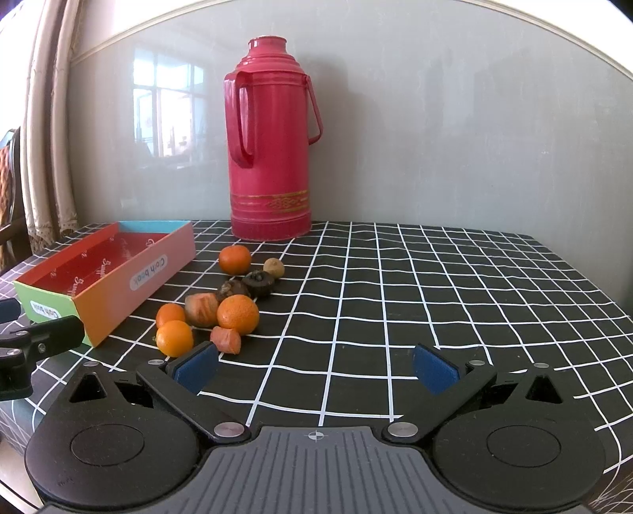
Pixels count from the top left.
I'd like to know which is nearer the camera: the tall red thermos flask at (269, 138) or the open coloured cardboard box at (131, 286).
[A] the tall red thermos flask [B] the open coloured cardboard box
[B] the open coloured cardboard box
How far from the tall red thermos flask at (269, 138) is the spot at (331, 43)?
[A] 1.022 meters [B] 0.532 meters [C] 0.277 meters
[C] 0.277 meters
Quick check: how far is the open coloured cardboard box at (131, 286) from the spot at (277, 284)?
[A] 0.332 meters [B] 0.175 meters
[B] 0.175 meters
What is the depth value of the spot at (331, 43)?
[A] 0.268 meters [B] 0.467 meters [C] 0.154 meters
[B] 0.467 meters
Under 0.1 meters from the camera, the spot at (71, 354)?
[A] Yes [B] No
[B] No
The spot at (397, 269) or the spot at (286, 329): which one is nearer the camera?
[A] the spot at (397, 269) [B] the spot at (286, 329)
[B] the spot at (286, 329)
